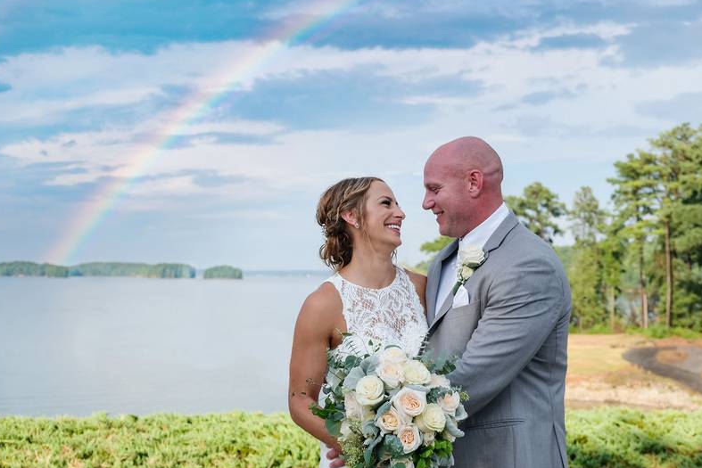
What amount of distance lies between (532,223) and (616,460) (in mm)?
31792

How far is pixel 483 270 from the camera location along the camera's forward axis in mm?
3386

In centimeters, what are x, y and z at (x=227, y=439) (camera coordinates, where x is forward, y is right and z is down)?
(775, -127, 211)

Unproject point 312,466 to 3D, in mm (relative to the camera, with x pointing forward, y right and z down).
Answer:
(7245, -369, 2241)

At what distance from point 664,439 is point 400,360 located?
22.2ft

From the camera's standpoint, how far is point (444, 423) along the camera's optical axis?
2.72 metres

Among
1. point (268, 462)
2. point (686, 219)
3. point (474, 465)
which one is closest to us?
point (474, 465)

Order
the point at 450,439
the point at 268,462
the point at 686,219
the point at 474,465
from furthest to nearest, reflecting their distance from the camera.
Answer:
the point at 686,219 > the point at 268,462 > the point at 474,465 > the point at 450,439

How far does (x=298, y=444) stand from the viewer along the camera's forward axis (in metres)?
7.66

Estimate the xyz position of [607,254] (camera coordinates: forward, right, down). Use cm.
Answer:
(4263, 1448, 116)

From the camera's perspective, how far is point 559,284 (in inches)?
130

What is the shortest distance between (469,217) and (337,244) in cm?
80

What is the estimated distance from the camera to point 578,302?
41436mm

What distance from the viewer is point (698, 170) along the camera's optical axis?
35616 mm

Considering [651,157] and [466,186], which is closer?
[466,186]

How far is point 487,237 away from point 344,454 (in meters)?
1.27

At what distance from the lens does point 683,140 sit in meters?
39.3

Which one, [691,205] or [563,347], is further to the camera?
[691,205]

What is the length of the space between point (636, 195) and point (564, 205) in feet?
14.6

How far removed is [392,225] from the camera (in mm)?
3905

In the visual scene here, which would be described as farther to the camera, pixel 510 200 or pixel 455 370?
pixel 510 200

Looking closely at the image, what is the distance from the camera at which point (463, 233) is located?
12.1ft

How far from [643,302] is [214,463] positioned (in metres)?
37.0
